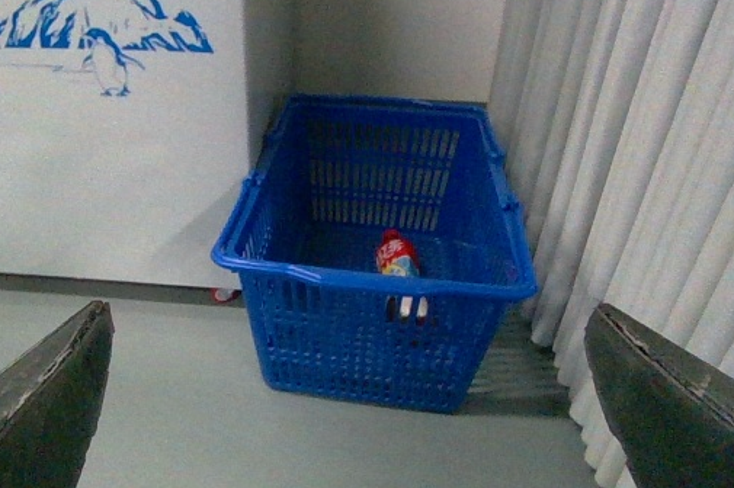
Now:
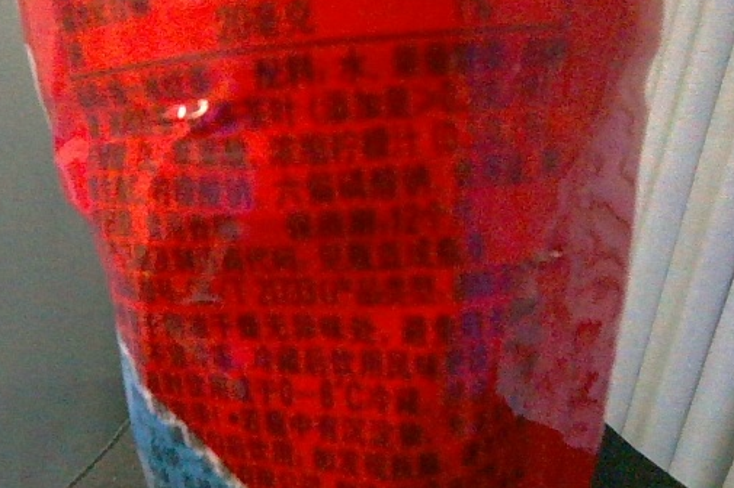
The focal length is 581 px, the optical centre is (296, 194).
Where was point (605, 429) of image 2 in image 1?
on the gripper
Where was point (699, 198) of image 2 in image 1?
out of view
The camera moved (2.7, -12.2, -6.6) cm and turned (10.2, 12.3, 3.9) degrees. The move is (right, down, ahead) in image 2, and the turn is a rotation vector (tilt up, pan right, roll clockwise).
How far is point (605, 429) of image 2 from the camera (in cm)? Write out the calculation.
In image 1: it moves with the camera, so can't triangulate
Depth ≈ 7.6 cm
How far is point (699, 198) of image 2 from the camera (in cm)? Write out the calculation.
In image 1: out of view, so can't triangulate
Depth ≈ 42.2 cm
